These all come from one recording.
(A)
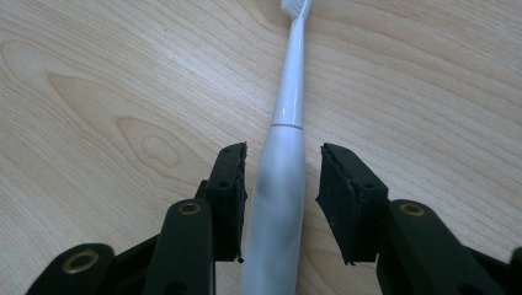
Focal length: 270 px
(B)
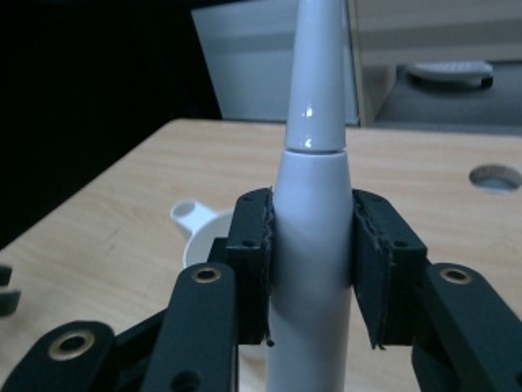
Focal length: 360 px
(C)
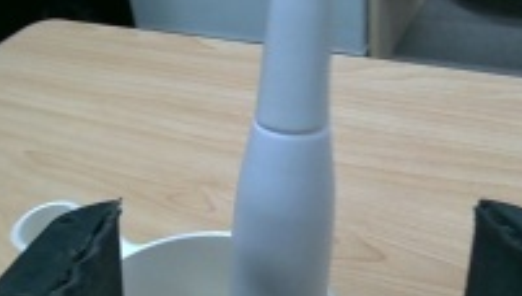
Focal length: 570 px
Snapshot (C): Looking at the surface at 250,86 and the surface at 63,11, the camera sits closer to the surface at 250,86.
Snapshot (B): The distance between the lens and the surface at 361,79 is 1.442 meters.
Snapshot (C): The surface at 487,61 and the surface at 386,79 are 1.243 meters apart.
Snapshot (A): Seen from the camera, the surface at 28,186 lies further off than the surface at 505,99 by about 0.023 meters.
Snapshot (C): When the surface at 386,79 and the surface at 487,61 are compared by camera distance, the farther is the surface at 487,61.
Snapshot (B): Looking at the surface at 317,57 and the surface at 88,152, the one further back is the surface at 88,152.
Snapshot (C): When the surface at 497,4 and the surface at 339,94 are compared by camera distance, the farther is the surface at 497,4.
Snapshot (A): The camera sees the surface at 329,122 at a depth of 0.139 meters.
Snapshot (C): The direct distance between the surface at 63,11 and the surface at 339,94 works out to 1.153 meters.
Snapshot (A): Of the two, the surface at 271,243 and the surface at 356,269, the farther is the surface at 356,269.
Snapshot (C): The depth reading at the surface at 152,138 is 0.382 meters.
